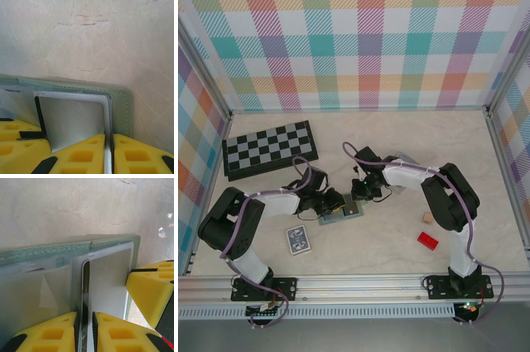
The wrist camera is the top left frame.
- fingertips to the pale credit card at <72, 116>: 31 millimeters.
